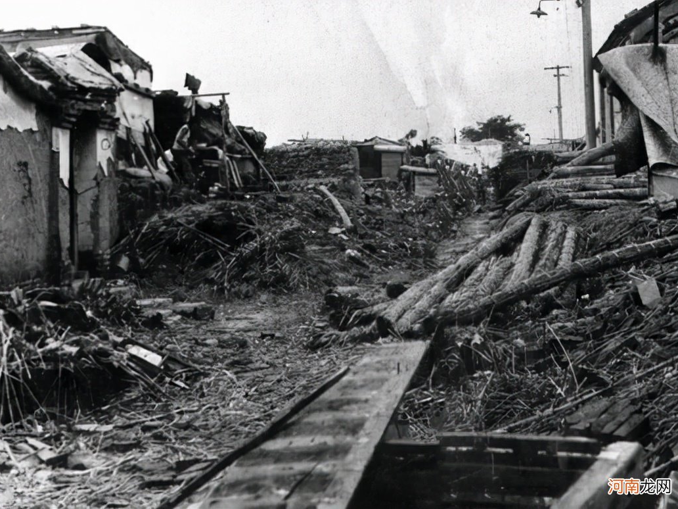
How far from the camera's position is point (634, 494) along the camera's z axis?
96.4 inches

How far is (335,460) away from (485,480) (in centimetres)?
66

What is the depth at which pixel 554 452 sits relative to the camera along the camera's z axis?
2745mm

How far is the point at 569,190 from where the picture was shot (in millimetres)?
10259

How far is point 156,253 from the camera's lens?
10.9 meters

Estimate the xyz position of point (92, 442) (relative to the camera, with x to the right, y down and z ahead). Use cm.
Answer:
(-169, 129, 454)

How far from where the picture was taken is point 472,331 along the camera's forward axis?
5340 millimetres

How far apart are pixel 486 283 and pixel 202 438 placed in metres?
3.13

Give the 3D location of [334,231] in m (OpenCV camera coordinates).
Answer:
(-0.08, -0.43, 12.58)

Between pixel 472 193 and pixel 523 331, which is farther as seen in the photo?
pixel 472 193

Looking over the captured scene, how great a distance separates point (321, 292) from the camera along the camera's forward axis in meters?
9.88

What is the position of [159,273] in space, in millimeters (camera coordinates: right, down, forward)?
(-2911, 303, 10714)

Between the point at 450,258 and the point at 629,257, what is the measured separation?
19.2ft

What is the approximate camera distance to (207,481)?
3211 millimetres

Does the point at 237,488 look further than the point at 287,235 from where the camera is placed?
No

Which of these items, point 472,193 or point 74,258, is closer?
point 74,258

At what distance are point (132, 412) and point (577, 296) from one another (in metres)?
3.83

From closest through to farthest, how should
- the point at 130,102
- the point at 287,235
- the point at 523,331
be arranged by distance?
the point at 523,331
the point at 287,235
the point at 130,102

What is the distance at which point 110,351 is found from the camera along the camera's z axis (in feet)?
18.2

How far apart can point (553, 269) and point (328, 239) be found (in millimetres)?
6405

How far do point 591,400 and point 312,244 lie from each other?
27.2 ft

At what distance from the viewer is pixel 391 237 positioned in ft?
42.6

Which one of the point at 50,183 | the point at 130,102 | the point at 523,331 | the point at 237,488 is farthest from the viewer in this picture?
the point at 130,102
